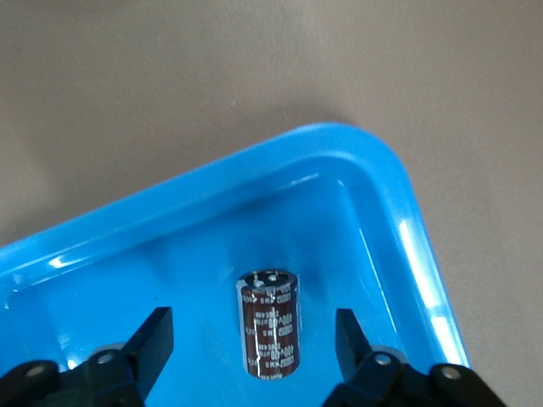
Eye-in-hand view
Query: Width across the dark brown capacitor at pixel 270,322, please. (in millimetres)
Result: 27 mm
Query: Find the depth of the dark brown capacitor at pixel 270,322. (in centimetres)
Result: 15.2 cm
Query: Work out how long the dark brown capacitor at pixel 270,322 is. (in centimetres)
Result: 5.2 cm
